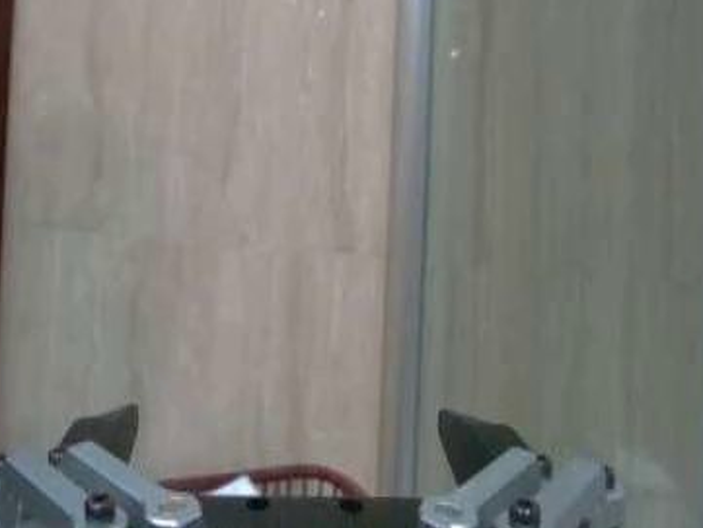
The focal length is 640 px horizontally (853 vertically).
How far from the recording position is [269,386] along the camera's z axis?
2.536 feet

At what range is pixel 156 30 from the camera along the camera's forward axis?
681 mm

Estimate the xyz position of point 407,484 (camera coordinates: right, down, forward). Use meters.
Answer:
(0.070, 0.213, 0.851)

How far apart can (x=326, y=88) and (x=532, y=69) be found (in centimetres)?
24.8

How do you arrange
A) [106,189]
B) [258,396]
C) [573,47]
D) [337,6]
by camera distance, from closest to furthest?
[106,189]
[573,47]
[258,396]
[337,6]

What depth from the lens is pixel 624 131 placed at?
0.661m

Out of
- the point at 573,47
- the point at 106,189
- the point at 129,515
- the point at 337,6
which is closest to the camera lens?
the point at 129,515

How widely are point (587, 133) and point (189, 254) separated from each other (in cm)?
43.7

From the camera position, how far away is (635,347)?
2.117ft

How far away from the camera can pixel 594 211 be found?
0.683m

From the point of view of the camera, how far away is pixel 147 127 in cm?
67.8

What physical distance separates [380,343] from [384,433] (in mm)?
89

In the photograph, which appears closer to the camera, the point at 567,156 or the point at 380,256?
the point at 567,156

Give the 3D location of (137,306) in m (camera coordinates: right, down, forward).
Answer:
(-0.236, 0.036, 0.674)

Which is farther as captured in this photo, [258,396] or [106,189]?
[258,396]

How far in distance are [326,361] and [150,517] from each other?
2.300 feet

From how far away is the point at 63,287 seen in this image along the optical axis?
2.057 ft

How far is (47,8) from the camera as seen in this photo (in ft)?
2.002

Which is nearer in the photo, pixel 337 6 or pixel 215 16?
pixel 215 16

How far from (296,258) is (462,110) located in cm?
25.3

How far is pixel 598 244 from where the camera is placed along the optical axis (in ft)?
2.224

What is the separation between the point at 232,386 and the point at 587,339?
38.5cm

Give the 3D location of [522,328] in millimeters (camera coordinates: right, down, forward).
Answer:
(188, 52, 745)
